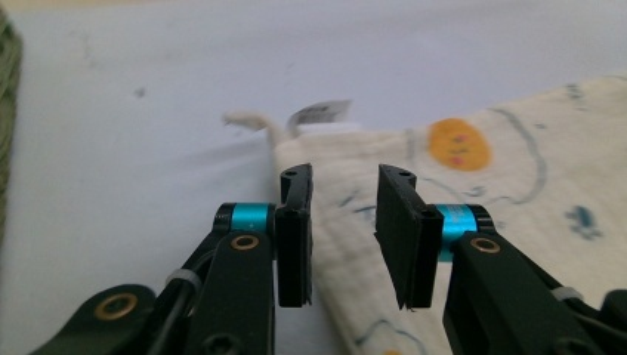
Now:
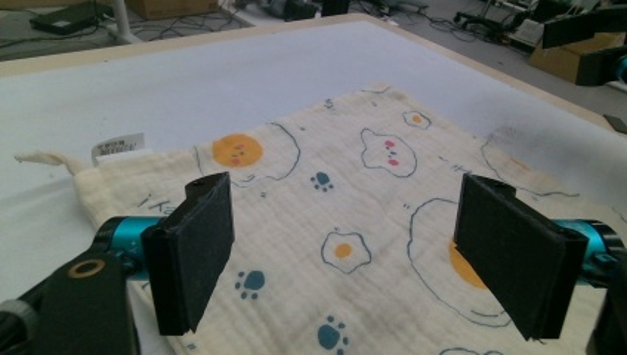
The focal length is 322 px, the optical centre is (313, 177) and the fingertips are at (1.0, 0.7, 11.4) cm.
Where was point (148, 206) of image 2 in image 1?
[352, 208]
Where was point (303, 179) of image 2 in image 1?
[555, 212]
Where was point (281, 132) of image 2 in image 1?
[511, 126]
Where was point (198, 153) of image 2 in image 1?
[412, 140]
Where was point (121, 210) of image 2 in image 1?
[321, 206]
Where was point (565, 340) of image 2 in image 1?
out of view
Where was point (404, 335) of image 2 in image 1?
out of view
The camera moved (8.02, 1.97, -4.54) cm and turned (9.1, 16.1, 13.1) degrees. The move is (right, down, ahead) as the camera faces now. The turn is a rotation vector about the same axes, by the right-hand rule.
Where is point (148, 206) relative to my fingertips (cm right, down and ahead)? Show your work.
Same point in image 1: (352, 208)
Lens distortion: small
With the camera's turn undone = (352, 208) rotated by (-9.1, -16.1, -13.1) degrees = (274, 261)
Parallax in x = 274 - 148 = 126 px
Pixels from centre = 274 - 313 = -39 px
Depth = (focal length · move right - pixels from centre · move ahead) / parallax = (322 · 8.02 - (-39) · (-4.54)) / 126 = (2582.44 - 177.06) / 126 = 2405.38 / 126 = 19.1 cm
Right of the camera = (x - centre x) · depth / focal length = (148 - 313) · 19.1 / 322 = -9.8 cm
Down from the camera = (y - centre y) · depth / focal length = (206 - 177) · 19.1 / 322 = 1.7 cm
Offset = (right, down, depth) - fingertips = (-9.8, 1.7, 19.1) - (1.0, 0.7, 11.4) = (-10.8, 1.0, 7.7) cm
Between the fingers? no
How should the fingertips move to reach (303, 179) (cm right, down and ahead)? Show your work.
Same point in image 1: (555, 212)
Lens distortion: small
With the camera's turn undone = (555, 212) rotated by (-9.1, -16.1, -13.1) degrees = (445, 216)
Parallax in x = 445 - 303 = 142 px
Pixels from centre = 445 - 313 = 132 px
Depth = (focal length · move right - pixels from centre · move ahead) / parallax = (322 · 8.02 - 132 · (-4.54)) / 142 = (2582.44 - (-599.28)) / 142 = 3181.72 / 142 = 22.4 cm
Right of the camera = (x - centre x) · depth / focal length = (303 - 313) · 22.4 / 322 = -0.7 cm
Down from the camera = (y - centre y) · depth / focal length = (179 - 177) · 22.4 / 322 = 0.1 cm
Offset = (right, down, depth) - fingertips = (-0.7, 0.1, 22.4) - (1.0, 0.7, 11.4) = (-1.7, -0.6, 11.0) cm
Between the fingers? no
